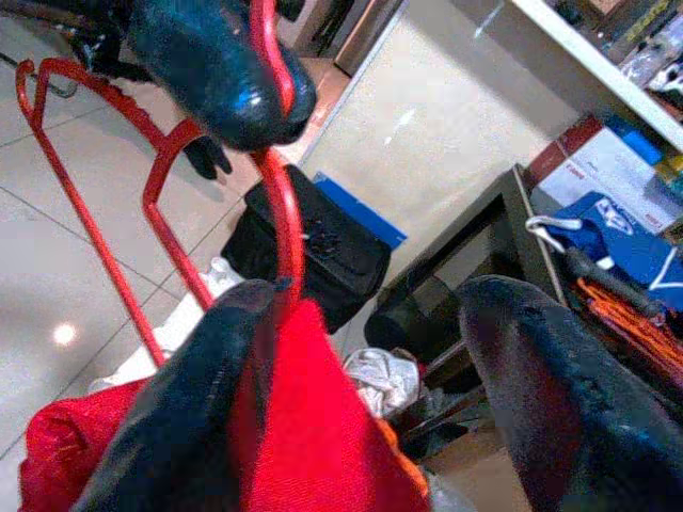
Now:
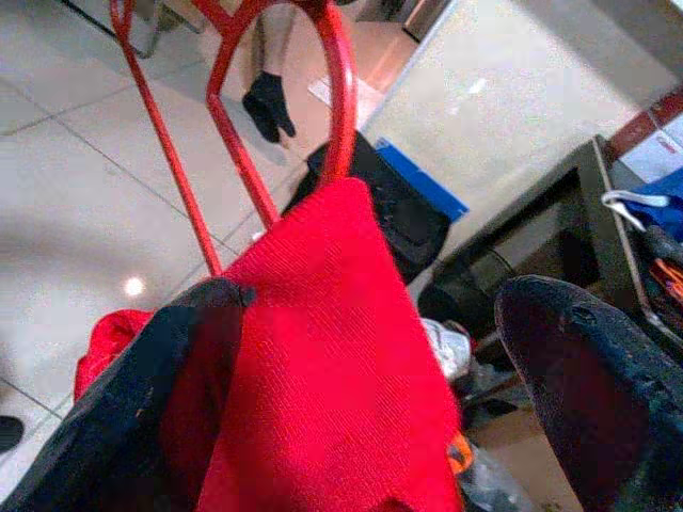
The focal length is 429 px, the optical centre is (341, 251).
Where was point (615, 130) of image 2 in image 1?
[531, 159]
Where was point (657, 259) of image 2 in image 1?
[578, 279]
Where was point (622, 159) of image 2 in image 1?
[540, 185]
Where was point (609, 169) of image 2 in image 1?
[530, 195]
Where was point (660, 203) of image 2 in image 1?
[575, 226]
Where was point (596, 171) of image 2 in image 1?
[518, 197]
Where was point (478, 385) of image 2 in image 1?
[430, 410]
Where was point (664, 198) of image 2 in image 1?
[578, 222]
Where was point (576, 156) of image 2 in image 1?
[500, 183]
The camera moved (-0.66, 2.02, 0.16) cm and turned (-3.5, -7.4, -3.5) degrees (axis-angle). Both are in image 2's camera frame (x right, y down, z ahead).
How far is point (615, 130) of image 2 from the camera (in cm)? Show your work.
Match in image 1: (531, 159)
Lens distortion: small
Without the rotation = (531, 159) rotated by (3.5, 7.4, 3.5) degrees = (612, 138)
Shift in y = 138 − 130 = 8 px, too small to triangulate
Depth ≈ 113.6 cm
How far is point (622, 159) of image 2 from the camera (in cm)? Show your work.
Match in image 1: (540, 185)
Lens distortion: small
Without the rotation = (540, 185) rotated by (3.5, 7.4, 3.5) degrees = (620, 167)
Shift in y = 167 − 159 = 8 px, too small to triangulate
Depth ≈ 105.9 cm
